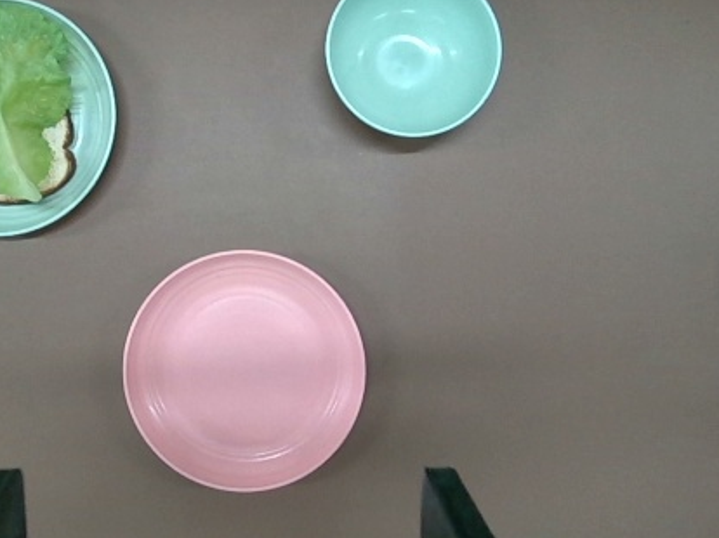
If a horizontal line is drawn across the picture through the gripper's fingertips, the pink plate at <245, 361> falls above it.
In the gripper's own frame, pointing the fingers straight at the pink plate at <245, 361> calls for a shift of 0.4 in left and 3.3 in down.
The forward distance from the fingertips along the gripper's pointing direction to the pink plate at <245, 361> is 15.7 in.
